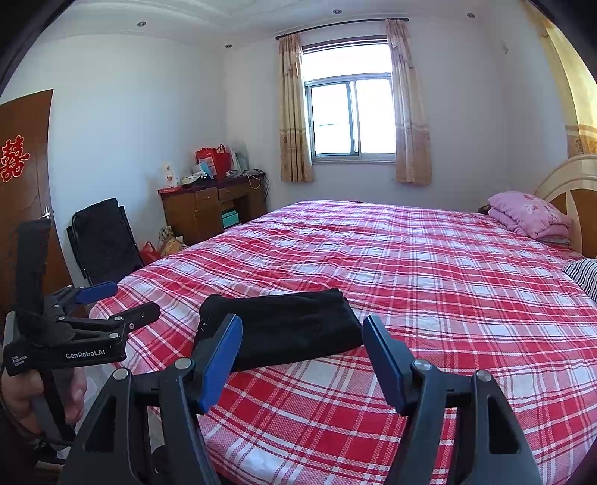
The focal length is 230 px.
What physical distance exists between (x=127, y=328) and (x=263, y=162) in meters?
2.869

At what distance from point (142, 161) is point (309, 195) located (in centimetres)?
190.8

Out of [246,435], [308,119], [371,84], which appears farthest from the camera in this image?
[308,119]

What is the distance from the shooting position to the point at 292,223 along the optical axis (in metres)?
1.089

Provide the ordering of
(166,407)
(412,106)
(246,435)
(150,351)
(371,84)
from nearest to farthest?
(166,407)
(246,435)
(150,351)
(412,106)
(371,84)

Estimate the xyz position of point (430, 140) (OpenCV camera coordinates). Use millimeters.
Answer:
(1288, -1157, 1787)

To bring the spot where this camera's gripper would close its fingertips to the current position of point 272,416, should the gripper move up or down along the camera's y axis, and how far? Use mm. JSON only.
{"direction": "down", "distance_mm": 180}

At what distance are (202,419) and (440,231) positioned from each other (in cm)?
107.3

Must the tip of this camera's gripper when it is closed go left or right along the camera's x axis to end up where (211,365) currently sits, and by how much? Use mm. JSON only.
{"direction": "left", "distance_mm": 36}

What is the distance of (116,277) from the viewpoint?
4.771ft

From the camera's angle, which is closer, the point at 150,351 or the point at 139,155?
the point at 150,351

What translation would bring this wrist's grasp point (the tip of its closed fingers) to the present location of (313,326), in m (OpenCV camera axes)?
(0.021, 0.081, 0.245)

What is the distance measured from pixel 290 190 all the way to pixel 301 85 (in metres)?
1.292

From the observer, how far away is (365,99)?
1.982 meters

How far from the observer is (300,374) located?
319 mm

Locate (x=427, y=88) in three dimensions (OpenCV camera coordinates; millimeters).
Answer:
(1280, -1688, 1566)

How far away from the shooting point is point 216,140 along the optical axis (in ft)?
8.452

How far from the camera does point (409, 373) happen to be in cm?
7.1

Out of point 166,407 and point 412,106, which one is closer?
point 166,407

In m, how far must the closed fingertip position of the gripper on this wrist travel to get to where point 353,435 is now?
0.212

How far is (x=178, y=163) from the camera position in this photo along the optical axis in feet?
7.055

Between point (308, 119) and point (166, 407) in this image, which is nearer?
point (166, 407)

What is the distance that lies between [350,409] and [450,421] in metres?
0.143

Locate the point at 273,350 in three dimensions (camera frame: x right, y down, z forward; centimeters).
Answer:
(-4.2, 14.7, 33.7)

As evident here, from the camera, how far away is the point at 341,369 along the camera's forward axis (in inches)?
12.43

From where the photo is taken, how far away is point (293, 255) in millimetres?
737

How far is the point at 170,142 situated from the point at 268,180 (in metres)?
1.308
